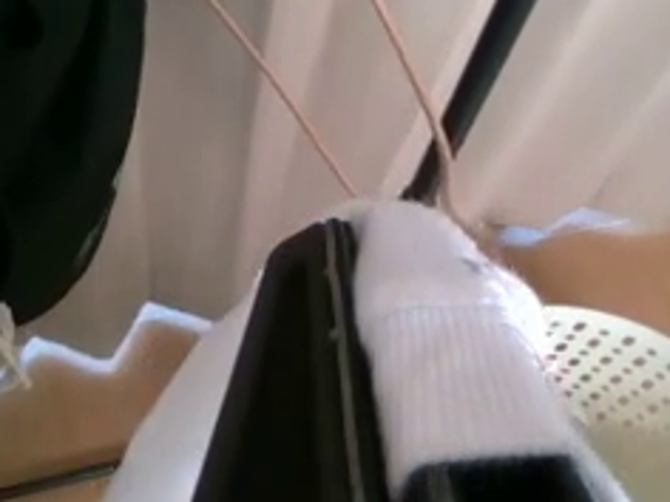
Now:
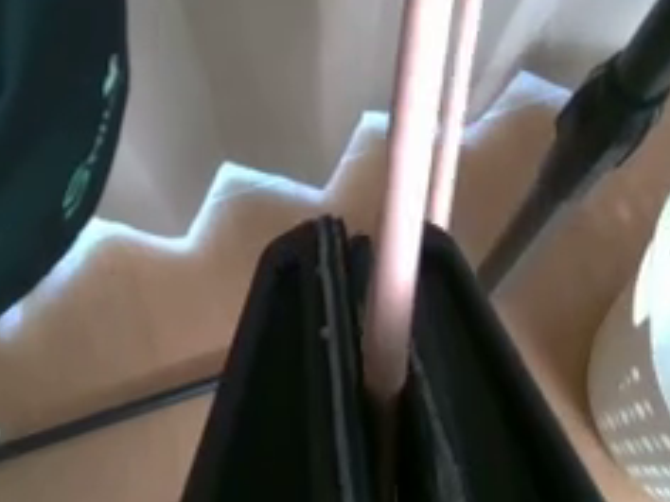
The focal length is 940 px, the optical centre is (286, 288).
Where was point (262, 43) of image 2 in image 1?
[193, 192]
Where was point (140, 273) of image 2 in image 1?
[67, 385]
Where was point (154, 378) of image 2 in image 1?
[68, 460]
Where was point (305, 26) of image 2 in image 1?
[226, 182]
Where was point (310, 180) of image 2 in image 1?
[211, 316]
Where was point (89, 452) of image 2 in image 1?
out of view
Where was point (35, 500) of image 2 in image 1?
out of view
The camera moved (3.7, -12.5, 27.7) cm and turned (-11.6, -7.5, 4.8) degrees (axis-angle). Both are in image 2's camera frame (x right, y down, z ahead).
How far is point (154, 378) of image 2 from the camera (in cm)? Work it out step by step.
In image 1: (68, 460)
Lens distortion: small
With the camera's turn undone = (68, 460) rotated by (11.6, 7.5, -4.8) degrees = (204, 278)
Shift in y = 278 - 378 = -100 px
Pixels from centre = 278 - 288 = -10 px
Depth = (focal length × move down - pixels from centre × move ahead) / shift = (940 × (-12.5) - (-10) × 27.7) / (-100) = (-11750 - (-277)) / (-100) = -11473 / (-100) = 114.7 cm
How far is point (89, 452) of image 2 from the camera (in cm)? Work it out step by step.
In image 1: out of view, so can't triangulate
Depth ≈ 114.2 cm
